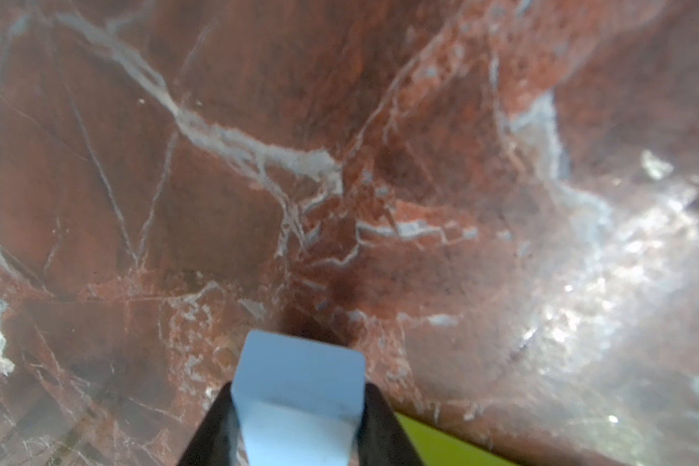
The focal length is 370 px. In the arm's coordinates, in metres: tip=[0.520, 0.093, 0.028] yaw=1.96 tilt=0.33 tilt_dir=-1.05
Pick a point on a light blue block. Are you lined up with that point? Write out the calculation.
Light blue block: pixel (301, 368)
Going straight down, the gripper lands at: (299, 397)
Gap right in the image ≈ 0.002 m
Gap up in the image ≈ 0.016 m
Image right, in the arm's axes = (cos(yaw), sin(yaw)) = (cos(1.96), sin(1.96)) = (-0.379, 0.925)
Image up, in the arm's axes = (-sin(yaw), cos(yaw)) = (-0.925, -0.379)
Move = gap right * image right + gap up * image up = 0.002 * (-0.379, 0.925) + 0.016 * (-0.925, -0.379) = (-0.016, -0.004) m
New position = tip + move = (0.520, 0.093) + (-0.016, -0.004) = (0.504, 0.089) m
Length of the move = sqrt((-0.016)^2 + (-0.004)^2) = 0.016 m
Lined up (within 0.02 m)? 0.016 < 0.02, so yes
